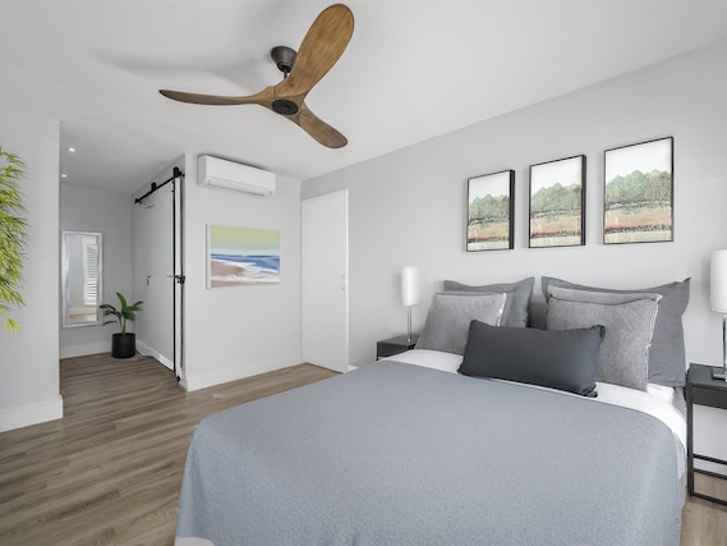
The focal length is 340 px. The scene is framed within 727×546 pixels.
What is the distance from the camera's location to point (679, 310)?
1804mm

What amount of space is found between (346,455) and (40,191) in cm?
328

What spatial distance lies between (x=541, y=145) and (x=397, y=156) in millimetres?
1406

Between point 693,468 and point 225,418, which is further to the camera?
point 693,468

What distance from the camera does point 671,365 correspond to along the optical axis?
68.1 inches

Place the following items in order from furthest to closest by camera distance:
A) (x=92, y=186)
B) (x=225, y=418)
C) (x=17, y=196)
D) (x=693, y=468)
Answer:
(x=92, y=186), (x=17, y=196), (x=693, y=468), (x=225, y=418)

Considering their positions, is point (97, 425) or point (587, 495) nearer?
point (587, 495)

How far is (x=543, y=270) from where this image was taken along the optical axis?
2.45m

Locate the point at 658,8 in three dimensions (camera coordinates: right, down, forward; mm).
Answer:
(1453, -1300, 1597)

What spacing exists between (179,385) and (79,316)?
2.56m

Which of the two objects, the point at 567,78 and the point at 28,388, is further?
the point at 28,388

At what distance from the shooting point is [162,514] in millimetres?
1711

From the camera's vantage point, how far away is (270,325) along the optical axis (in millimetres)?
4250

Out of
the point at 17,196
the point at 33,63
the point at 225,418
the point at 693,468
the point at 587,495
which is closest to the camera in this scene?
the point at 587,495

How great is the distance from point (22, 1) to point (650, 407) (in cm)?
342

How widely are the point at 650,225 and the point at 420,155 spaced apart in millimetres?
1937

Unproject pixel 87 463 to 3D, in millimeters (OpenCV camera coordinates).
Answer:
(-1742, 1205, 2182)

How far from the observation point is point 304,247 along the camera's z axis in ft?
14.8

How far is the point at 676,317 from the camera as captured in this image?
1797 mm

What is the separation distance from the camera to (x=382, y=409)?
1414 mm

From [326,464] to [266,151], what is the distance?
3.24 metres

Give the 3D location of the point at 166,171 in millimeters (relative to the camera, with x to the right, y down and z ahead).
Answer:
(-2318, -1195, 4042)

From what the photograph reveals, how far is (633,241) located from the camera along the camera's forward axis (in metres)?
2.06
